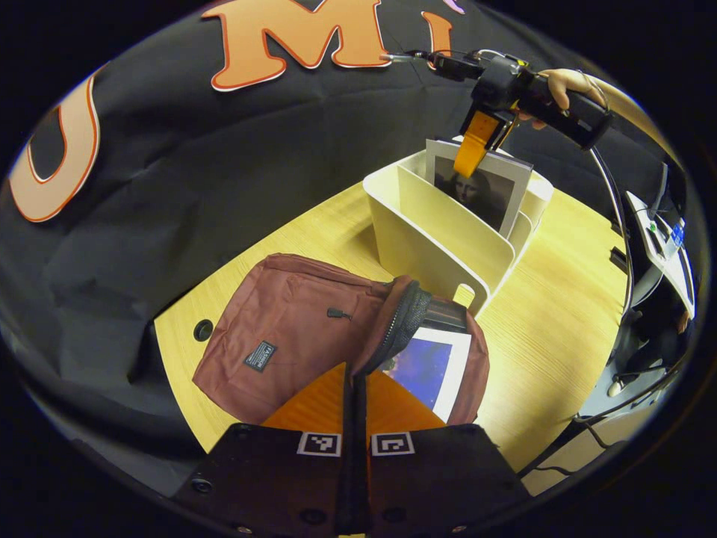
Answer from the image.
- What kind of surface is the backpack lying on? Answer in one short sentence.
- It is lying on a light wooden table.
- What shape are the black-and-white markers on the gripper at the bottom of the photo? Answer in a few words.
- Roughly square
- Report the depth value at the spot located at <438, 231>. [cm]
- Around 40.2 centimetres.
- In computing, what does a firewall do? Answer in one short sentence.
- A firewall monitors network traffic and blocks connections that its rules don't allow.
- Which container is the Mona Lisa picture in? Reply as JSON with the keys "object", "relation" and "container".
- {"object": "Mona Lisa picture", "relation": "in", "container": "white file organizer"}
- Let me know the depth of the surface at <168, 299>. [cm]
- Estimated at 43.2 centimetres.
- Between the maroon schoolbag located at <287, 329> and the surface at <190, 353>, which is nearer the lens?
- The closer one is the maroon schoolbag located at <287, 329>.
